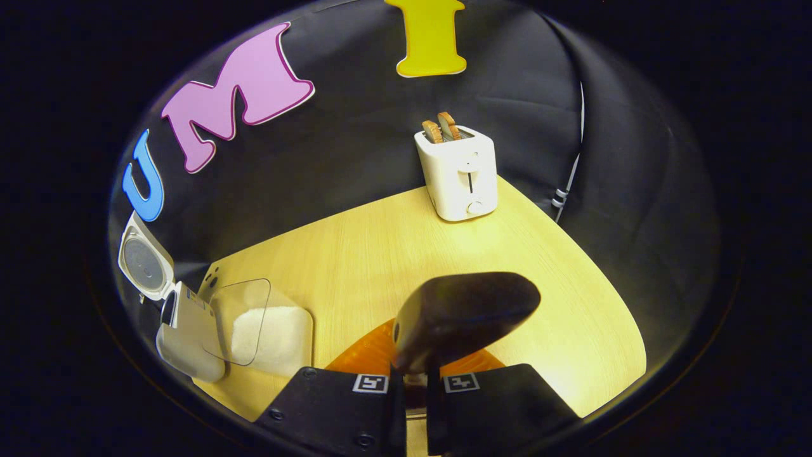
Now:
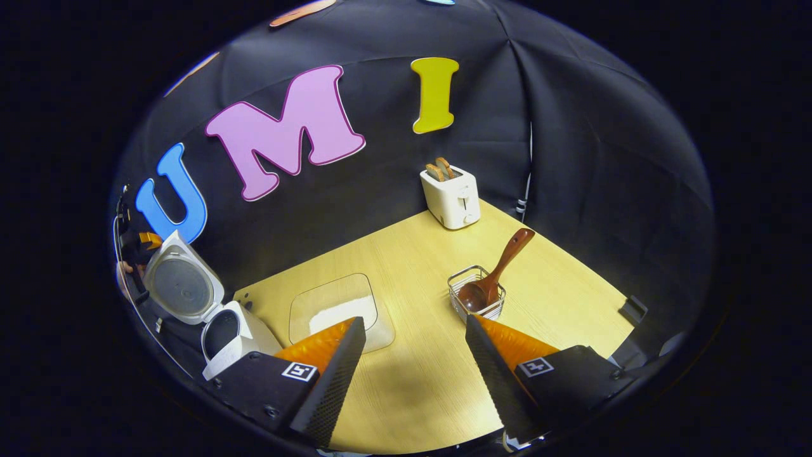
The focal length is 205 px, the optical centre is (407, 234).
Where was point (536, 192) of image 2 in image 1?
[584, 182]
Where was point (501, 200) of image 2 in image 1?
[532, 184]
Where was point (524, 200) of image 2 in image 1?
[564, 191]
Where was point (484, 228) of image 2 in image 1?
[499, 226]
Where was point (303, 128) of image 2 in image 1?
[236, 87]
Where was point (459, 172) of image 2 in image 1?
[469, 133]
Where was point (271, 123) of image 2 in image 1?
[207, 91]
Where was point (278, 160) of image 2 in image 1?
[211, 126]
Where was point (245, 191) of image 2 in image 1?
[186, 163]
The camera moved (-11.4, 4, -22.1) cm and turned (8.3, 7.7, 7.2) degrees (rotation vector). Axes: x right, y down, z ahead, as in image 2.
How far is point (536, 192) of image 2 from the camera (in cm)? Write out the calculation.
Same point in image 1: (584, 182)
Lens distortion: too large to triangulate
Estimated depth ≈ 68.2 cm
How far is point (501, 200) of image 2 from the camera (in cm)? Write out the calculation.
Same point in image 1: (532, 184)
Lens distortion: too large to triangulate
Estimated depth ≈ 78.4 cm
